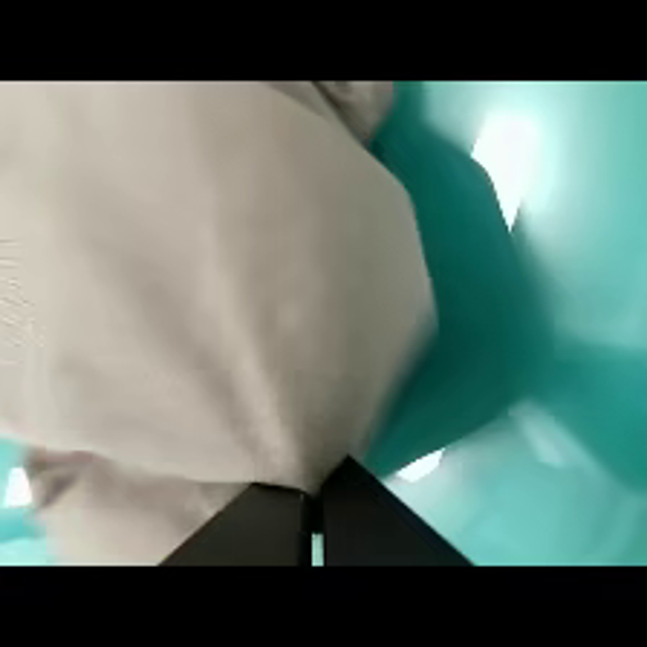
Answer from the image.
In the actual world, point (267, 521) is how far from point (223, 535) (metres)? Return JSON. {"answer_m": 0.009}
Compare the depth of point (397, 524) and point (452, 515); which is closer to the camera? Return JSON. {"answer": "point (397, 524)"}
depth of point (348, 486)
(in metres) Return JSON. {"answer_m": 0.134}
